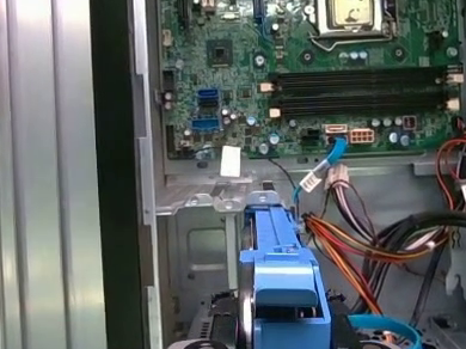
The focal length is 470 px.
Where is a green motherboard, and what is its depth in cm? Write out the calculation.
Position in the image: (308, 7)
Opposite edges: (160, 16), (455, 4)
Size in the image = √((455 - 160)² + (16 - 4)²) = 295 px
Real size ≈ 24.5 cm
Distance from the camera = focal length · real size / size in the image = 470 · 24.5 / 295 = 39.0 cm
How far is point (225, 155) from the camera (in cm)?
33.9
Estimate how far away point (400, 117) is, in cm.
38.8
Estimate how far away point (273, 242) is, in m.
0.178
